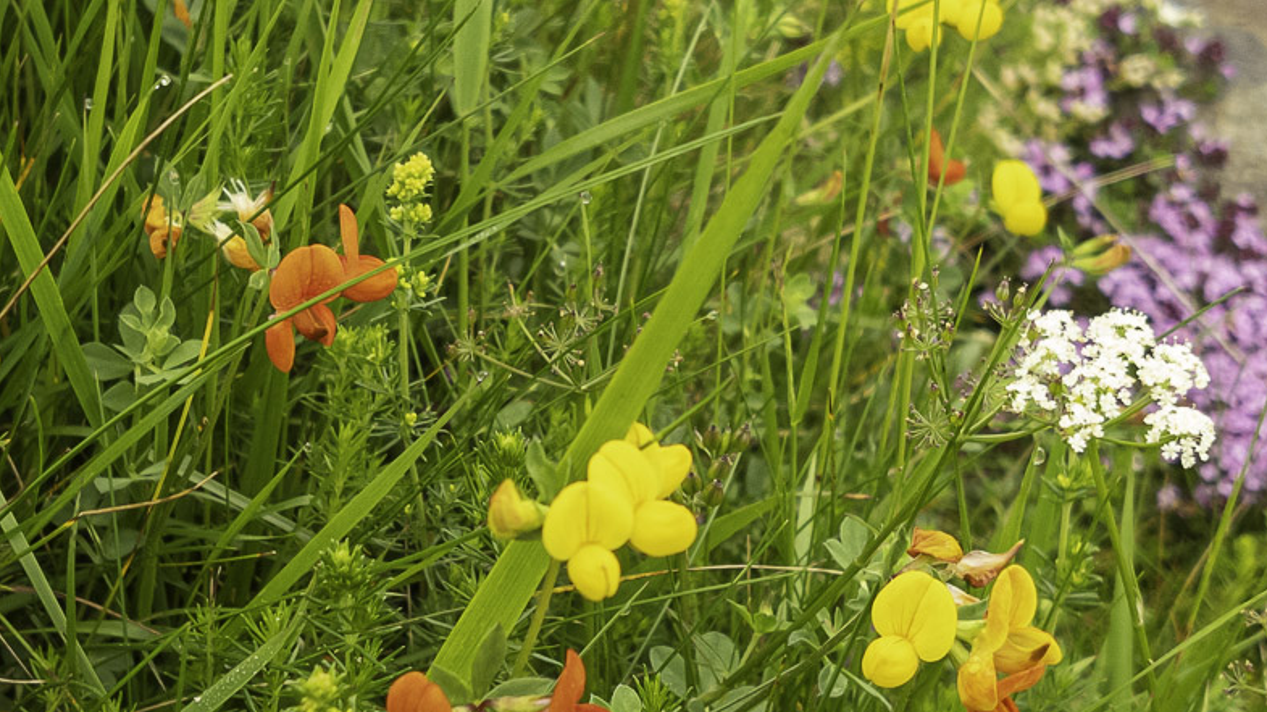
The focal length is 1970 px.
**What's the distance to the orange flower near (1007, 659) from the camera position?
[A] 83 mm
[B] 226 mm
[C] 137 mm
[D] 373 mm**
[B] 226 mm

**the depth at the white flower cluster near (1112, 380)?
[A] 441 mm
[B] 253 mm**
[B] 253 mm

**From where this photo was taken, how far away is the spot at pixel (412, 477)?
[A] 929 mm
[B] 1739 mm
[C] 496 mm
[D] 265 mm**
[D] 265 mm

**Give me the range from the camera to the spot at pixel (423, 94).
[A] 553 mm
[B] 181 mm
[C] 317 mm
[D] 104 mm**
[C] 317 mm

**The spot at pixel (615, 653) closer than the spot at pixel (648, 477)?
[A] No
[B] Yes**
[A] No

